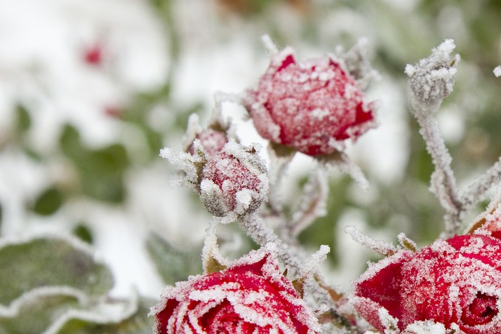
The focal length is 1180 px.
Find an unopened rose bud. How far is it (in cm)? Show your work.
Location: (309, 105)
Endpoints: (248, 92), (375, 122)
Apparent size = sqrt((375 - 248)^2 + (122 - 92)^2) = 130 px
Actual size: about 2.7 cm
Depth = focal length * actual size / apparent size = 1180 * 2.7 / 130 = 24.5 cm
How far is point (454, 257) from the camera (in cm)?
21.7
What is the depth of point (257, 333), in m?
0.209
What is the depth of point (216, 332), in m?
0.209
